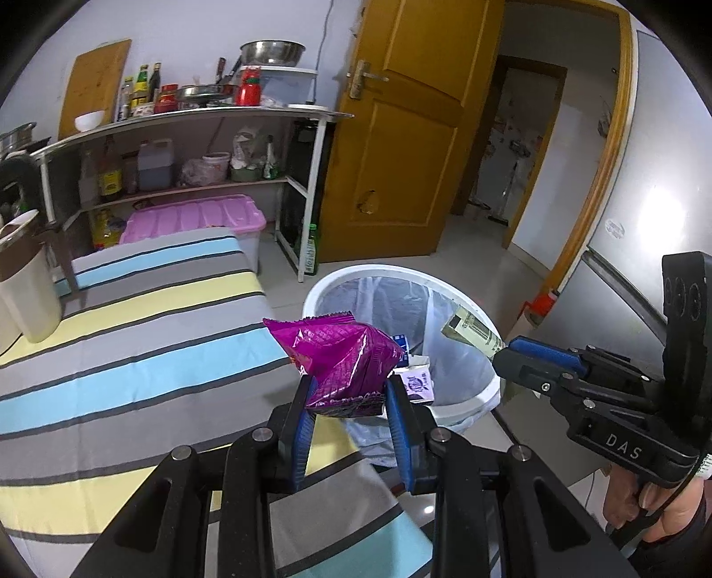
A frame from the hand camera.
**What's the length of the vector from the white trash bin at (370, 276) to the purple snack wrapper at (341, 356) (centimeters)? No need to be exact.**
Straight line: 28 centimeters.

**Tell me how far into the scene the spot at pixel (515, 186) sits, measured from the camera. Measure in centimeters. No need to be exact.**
The spot at pixel (515, 186) sits about 292 centimeters away.

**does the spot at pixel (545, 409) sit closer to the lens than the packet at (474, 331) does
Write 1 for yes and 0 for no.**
0

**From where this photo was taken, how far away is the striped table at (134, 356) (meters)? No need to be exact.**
0.19 meters.

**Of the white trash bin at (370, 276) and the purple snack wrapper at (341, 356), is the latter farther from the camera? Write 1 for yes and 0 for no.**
0

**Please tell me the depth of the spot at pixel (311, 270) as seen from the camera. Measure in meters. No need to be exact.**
I'd estimate 1.20 meters.

